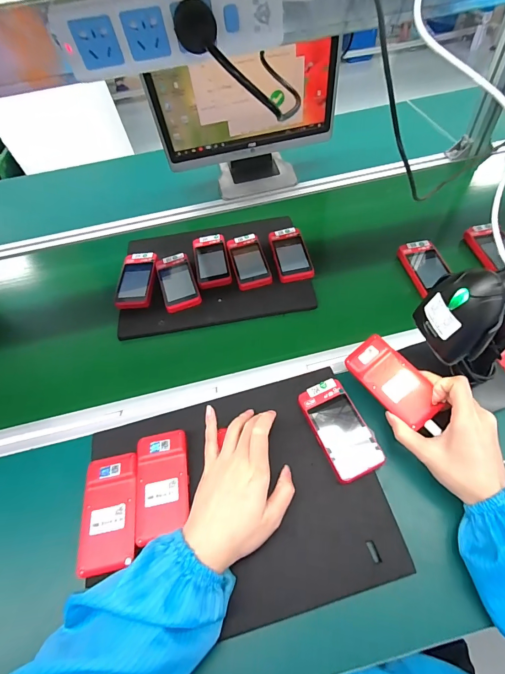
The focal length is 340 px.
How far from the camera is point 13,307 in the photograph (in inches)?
41.93

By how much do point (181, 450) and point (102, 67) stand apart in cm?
41.6

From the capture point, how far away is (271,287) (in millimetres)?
606

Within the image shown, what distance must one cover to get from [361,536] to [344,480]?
0.057 m

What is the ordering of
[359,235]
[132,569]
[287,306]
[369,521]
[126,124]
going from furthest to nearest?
[126,124]
[359,235]
[287,306]
[369,521]
[132,569]

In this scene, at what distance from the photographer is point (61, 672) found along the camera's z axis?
31.0cm

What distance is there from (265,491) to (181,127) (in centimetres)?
69.0

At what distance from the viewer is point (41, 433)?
525 millimetres

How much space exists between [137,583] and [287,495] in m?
0.160

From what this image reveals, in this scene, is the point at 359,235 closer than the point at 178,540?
No

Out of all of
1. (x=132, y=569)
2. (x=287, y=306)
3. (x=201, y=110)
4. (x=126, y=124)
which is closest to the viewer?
(x=132, y=569)

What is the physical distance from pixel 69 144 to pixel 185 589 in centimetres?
229.7

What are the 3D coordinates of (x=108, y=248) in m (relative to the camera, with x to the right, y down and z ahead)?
(-0.534, -0.334, 1.267)

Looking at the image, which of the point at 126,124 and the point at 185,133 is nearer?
the point at 185,133

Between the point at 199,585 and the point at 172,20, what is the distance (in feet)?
1.632

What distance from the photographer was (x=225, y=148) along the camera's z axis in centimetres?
73.8

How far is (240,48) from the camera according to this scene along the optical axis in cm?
29.7

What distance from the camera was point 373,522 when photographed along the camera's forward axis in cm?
39.8

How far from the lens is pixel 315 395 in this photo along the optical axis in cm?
46.0

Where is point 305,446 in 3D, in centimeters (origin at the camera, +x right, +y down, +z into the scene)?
(6.9, 14.0, 44.7)

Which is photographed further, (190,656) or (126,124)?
(126,124)

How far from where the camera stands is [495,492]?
1.150ft

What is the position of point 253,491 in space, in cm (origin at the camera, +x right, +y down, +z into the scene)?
(0.2, 16.2, 37.1)
